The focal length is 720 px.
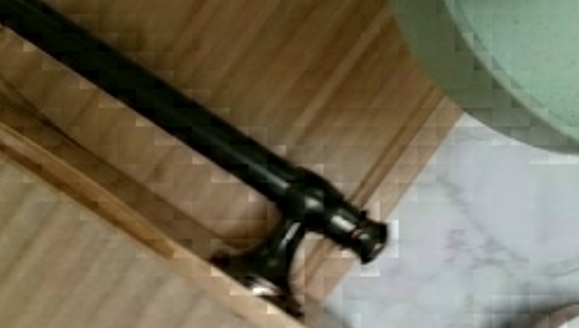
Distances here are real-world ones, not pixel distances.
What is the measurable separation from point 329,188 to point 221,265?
7.0 centimetres

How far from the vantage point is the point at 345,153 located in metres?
0.441

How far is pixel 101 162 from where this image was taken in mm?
427

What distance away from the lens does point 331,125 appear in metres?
0.440

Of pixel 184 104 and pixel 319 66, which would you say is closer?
pixel 184 104

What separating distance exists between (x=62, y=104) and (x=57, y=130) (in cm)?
1.6

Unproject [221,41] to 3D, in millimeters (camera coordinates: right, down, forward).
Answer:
(-41, -75, 436)

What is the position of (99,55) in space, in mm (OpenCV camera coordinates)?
(-98, -56, 367)

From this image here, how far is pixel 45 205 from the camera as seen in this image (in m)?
0.421

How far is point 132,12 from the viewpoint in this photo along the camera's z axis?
43.3cm

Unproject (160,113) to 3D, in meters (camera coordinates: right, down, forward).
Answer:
(-0.067, -0.026, 0.371)

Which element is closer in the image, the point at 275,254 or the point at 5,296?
the point at 275,254

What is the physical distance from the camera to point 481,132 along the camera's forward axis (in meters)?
0.472

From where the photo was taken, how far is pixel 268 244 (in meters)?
0.372

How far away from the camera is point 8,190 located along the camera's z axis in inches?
16.54

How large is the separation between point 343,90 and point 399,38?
46mm

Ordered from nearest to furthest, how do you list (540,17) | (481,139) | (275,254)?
(540,17)
(275,254)
(481,139)

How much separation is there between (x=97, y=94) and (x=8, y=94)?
54 millimetres

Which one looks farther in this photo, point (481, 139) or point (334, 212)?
point (481, 139)

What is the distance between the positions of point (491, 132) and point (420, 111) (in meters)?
0.059

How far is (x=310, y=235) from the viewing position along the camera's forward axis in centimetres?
44.0

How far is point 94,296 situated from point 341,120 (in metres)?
0.179

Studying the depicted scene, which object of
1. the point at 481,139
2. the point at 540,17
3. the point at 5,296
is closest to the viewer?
the point at 540,17
